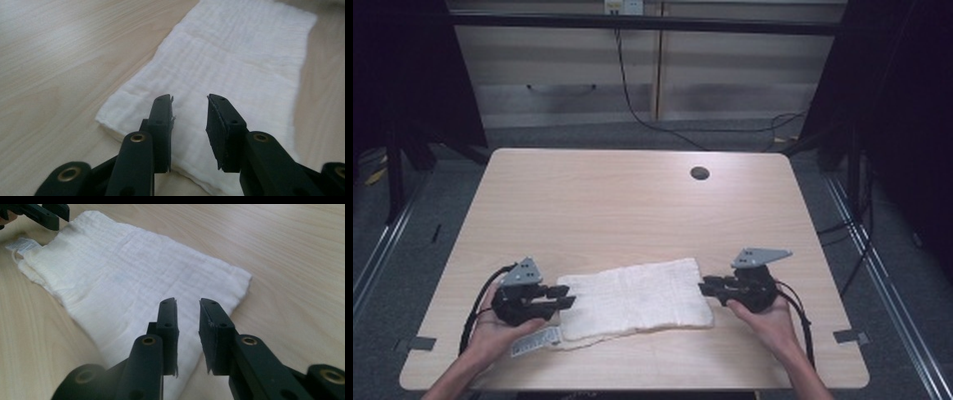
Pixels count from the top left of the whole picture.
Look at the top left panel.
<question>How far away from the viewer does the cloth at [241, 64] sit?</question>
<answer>0.189 m or so.</answer>
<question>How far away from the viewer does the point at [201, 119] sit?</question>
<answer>0.148 m or so.</answer>
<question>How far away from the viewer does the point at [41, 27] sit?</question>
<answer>0.187 m or so.</answer>
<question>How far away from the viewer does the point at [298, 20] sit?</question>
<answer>0.255 m or so.</answer>
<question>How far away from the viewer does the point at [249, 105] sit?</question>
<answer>0.161 m or so.</answer>
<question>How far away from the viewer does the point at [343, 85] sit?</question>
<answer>0.191 m or so.</answer>
